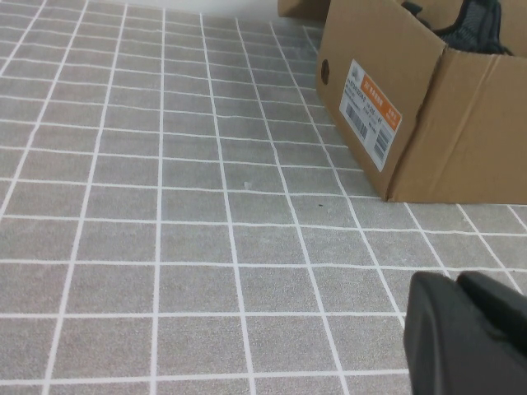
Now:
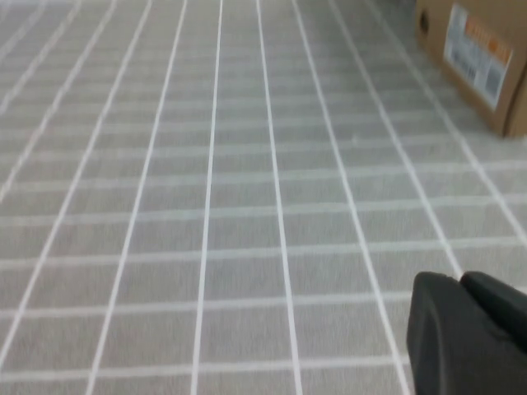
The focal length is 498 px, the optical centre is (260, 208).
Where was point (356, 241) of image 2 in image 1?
[235, 307]
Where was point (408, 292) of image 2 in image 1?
[282, 367]
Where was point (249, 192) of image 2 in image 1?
[126, 238]
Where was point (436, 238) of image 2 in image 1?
[314, 307]
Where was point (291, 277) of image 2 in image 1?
[160, 345]
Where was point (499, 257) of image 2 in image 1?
[372, 331]
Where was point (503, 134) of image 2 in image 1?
[386, 198]
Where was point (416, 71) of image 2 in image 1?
[313, 120]
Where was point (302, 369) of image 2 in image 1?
out of view
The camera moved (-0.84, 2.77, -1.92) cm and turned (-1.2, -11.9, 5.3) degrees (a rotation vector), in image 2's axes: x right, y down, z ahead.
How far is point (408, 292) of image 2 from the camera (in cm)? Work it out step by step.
Same point in image 1: (282, 367)
Lens distortion: small
Without the rotation = (282, 367) rotated by (1.2, 11.9, -5.3) degrees = (402, 353)
Disparity in y = 353 − 292 = 61 px
Pixels from centre = 353 − 208 = 145 px
Depth = (focal length × move down − pixels from centre × move ahead) / disparity = (498 × 2.77 − 145 × (-1.92)) / 61 = (1379.46 − (-278.4)) / 61 = 1657.86 / 61 = 27.2 cm
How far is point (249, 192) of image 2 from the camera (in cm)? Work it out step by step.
Same point in image 1: (126, 238)
Lens distortion: small
Without the rotation = (126, 238) rotated by (1.2, 11.9, -5.3) degrees = (235, 234)
Disparity in y = 234 − 192 = 42 px
Pixels from centre = 234 − 208 = 26 px
Depth = (focal length × move down − pixels from centre × move ahead) / disparity = (498 × 2.77 − 26 × (-1.92)) / 42 = (1379.46 − (-49.92)) / 42 = 1429.38 / 42 = 34.0 cm
